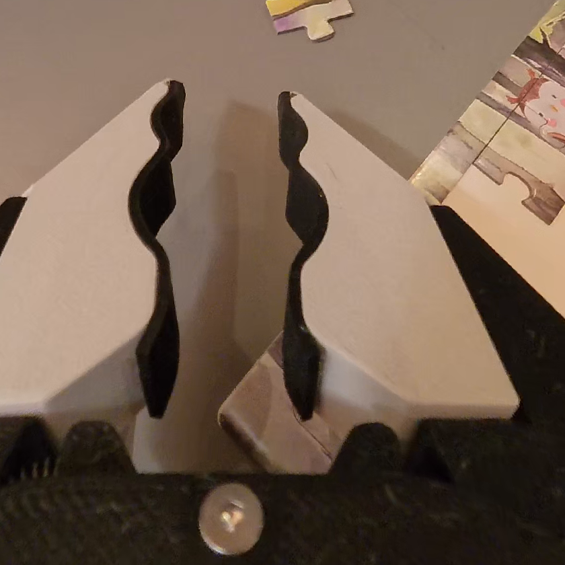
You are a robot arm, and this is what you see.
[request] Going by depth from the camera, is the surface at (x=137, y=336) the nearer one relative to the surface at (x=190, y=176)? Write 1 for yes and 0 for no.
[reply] 1
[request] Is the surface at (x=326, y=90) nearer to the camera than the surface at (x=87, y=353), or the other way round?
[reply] That would be the surface at (x=87, y=353).
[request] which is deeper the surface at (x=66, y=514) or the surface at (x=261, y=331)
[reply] The surface at (x=261, y=331) is deeper.
